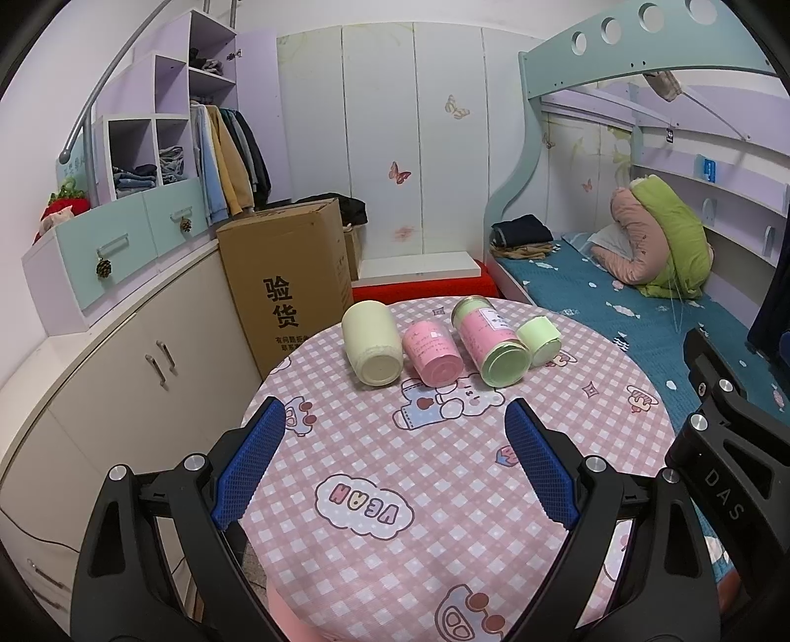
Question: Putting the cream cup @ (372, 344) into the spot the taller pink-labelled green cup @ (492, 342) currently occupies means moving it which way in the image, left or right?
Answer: Right.

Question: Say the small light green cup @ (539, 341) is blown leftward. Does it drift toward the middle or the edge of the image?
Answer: The middle.

